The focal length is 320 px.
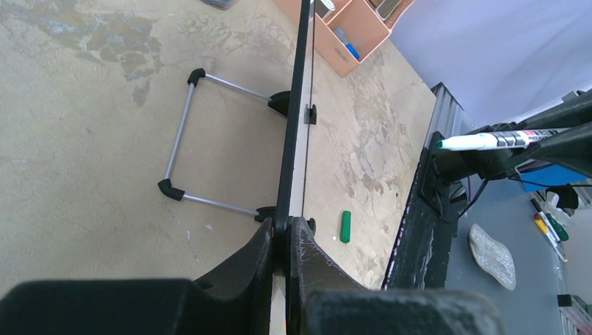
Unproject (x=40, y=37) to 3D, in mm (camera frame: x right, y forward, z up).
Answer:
(-229, 286, 117)

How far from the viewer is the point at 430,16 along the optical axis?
2.319 ft

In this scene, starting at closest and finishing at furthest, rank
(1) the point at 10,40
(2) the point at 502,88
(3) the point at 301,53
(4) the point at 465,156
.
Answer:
1. (3) the point at 301,53
2. (1) the point at 10,40
3. (4) the point at 465,156
4. (2) the point at 502,88

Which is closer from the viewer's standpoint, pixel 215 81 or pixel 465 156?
pixel 215 81

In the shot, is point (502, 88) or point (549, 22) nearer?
point (549, 22)

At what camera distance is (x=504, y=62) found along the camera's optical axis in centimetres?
69.8

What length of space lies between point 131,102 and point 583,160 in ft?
1.241

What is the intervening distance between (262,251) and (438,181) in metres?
0.553

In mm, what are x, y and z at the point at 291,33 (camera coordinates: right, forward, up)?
(-6, 509, 216)

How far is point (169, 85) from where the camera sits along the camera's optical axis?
13.55 inches

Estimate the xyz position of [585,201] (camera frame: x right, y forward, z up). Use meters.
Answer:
(1.148, 1.204, -0.133)

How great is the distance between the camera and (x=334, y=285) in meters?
0.077

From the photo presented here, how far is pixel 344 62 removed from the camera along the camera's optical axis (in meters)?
0.524

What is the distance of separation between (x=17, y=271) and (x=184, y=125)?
0.594 ft

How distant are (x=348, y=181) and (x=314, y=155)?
66mm

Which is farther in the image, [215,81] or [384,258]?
[384,258]

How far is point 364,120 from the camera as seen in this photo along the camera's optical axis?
1.763 feet

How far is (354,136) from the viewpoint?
0.507 m

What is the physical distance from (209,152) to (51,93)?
144 millimetres

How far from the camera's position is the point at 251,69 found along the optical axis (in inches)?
16.74

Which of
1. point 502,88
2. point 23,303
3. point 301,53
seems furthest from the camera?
point 502,88

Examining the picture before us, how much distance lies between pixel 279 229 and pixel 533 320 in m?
0.743

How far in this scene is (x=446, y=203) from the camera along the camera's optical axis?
0.576m
